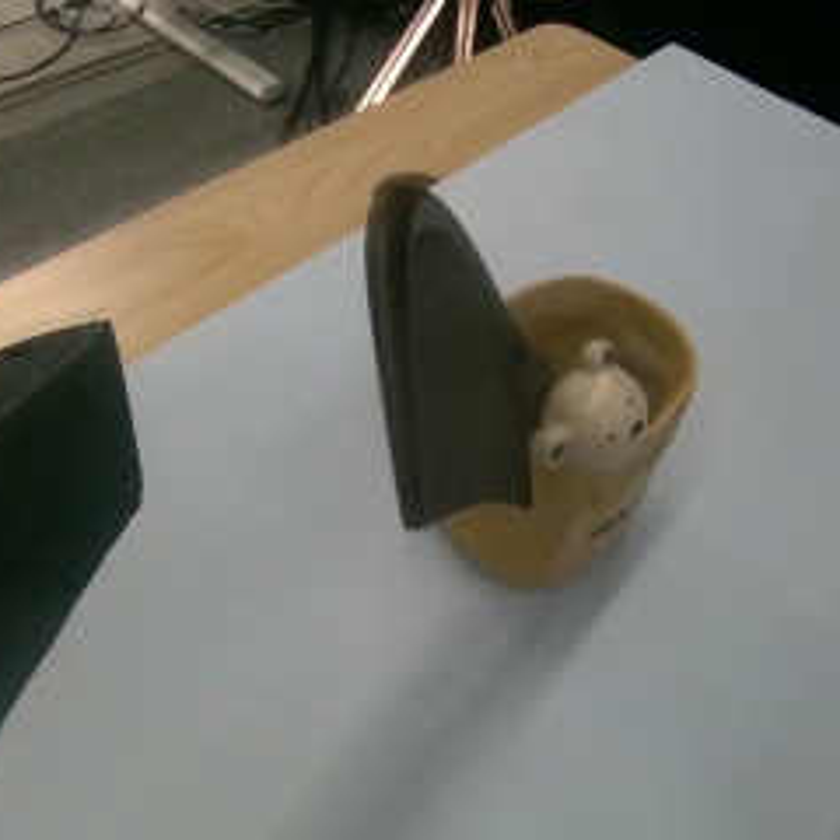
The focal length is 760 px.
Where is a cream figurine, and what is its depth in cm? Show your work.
Position in the image: (593, 407)
Edges: (580, 465), (615, 359)
Span in the image = sqrt((615 - 580)**2 + (465 - 359)**2) = 112 px
Real span ~ 2.9 cm
Depth = focal length * real span / span in the image = 760 * 2.9 / 112 = 19.7 cm
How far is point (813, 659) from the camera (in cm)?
26.7
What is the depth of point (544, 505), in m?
0.23
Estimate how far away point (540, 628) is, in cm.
26.2
